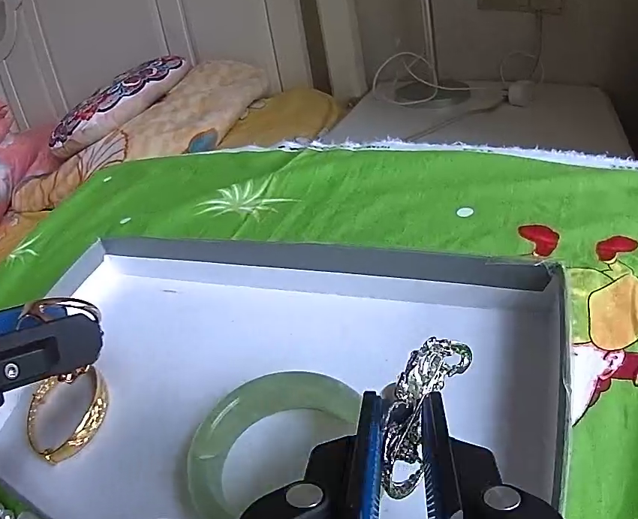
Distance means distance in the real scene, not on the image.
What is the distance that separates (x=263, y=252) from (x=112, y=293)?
12.4 cm

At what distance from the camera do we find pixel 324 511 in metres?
0.070

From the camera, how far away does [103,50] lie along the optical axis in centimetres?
118.0

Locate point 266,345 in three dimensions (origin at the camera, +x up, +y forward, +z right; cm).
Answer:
(-4.2, 22.5, -2.7)

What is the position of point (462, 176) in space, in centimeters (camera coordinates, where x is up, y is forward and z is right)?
(6.0, 31.3, 10.0)

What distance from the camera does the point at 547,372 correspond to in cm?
17.3

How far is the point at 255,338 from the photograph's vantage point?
0.231 meters

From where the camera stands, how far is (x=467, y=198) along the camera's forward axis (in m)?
0.294

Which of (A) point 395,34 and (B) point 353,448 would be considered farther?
(A) point 395,34

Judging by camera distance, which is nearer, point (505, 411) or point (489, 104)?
point (505, 411)

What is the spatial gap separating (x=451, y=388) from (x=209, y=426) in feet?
0.329

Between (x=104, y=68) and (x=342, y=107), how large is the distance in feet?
2.627

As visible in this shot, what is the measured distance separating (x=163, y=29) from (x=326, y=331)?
1.152 metres

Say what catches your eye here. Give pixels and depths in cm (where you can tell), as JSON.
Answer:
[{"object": "gold bangle", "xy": [68, 419]}, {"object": "white floor", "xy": [274, 318], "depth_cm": 24.0}, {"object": "nightstand", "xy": [487, 115], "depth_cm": 74.3}, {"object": "green jade bangle", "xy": [261, 429]}]

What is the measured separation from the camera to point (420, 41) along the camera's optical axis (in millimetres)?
907

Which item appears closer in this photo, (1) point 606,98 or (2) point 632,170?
(2) point 632,170

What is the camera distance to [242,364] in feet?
0.720

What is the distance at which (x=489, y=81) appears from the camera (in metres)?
0.898
